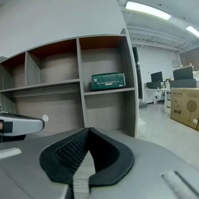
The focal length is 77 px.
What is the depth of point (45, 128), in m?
0.483
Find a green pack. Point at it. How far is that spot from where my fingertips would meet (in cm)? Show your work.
Where the fingertips would meet: pixel (85, 127), depth ≈ 10.7 cm
Green pack: pixel (108, 81), depth ≈ 35.8 cm
Ahead = object depth - fingertip depth = 35.8 - 10.7 = 25.1 cm
Right of the fingertips ≈ 9.2 cm
Down from the fingertips ≈ -9.6 cm
Distance = sqrt(ahead^2 + right^2 + down^2) = sqrt(25.1^2 + 9.2^2 + (-9.6)^2) = 28.4 cm
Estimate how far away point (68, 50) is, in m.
0.449
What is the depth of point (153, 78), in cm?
251.1
